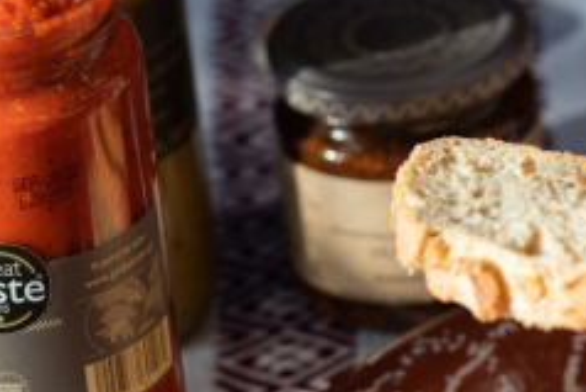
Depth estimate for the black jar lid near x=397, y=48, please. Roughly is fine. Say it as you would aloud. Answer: Eighty-five centimetres
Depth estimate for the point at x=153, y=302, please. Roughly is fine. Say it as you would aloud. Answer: Seventy-four centimetres
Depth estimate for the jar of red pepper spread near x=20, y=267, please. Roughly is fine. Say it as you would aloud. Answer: Seventy-one centimetres
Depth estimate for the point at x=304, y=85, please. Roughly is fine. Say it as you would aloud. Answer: Eighty-three centimetres
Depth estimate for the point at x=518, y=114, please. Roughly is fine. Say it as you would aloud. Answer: Eighty-five centimetres
